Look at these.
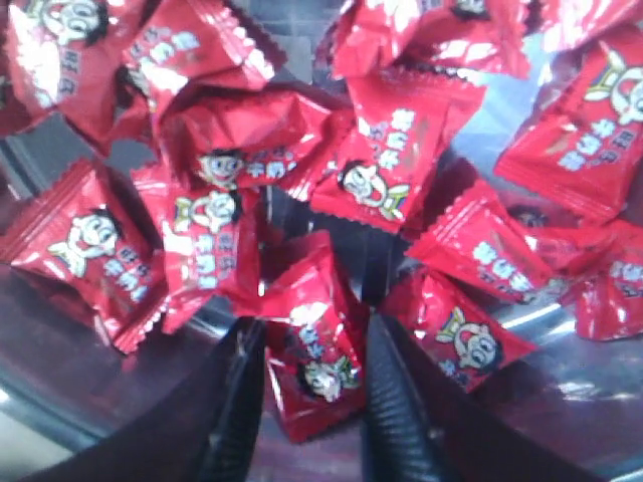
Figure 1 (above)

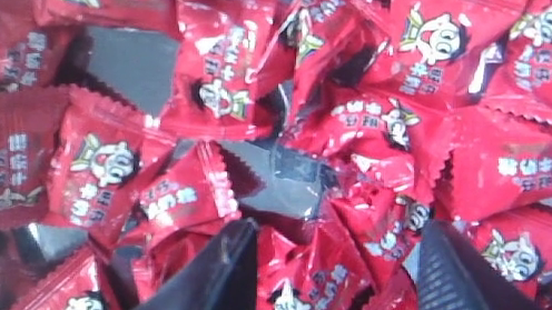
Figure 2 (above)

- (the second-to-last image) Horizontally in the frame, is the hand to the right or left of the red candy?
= left
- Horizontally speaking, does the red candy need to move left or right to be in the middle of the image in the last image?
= right
